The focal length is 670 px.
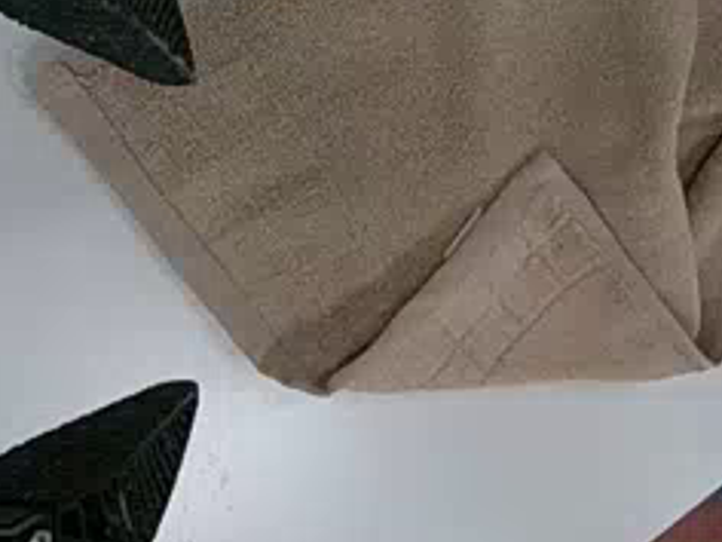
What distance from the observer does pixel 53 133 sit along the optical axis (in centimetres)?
24.4

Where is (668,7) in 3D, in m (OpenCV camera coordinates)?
(0.134, -0.115, 0.268)

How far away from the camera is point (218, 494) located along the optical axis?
335 millimetres

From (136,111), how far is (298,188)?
0.07m

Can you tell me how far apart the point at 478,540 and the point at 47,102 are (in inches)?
13.17

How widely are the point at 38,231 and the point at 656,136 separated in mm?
257

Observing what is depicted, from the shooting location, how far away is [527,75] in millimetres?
285

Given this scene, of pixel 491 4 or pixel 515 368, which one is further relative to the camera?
pixel 515 368

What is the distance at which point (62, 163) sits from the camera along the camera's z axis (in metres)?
0.25

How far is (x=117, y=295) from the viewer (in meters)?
0.28

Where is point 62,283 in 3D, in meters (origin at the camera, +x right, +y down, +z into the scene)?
(-0.111, 0.004, 0.268)

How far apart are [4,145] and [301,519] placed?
0.741ft

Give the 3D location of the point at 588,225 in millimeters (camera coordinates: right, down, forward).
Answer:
(114, -23, 319)

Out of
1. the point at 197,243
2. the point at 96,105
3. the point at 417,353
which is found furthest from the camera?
the point at 417,353

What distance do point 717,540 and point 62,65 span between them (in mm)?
2457

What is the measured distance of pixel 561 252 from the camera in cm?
32.4

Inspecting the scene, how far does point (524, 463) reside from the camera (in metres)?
0.40

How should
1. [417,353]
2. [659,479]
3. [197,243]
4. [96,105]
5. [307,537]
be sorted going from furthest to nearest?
[659,479], [307,537], [417,353], [197,243], [96,105]

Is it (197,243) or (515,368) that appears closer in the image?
(197,243)

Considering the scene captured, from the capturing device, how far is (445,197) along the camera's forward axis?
0.30 m

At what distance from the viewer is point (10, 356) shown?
0.28 metres

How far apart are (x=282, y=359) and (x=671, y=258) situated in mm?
197
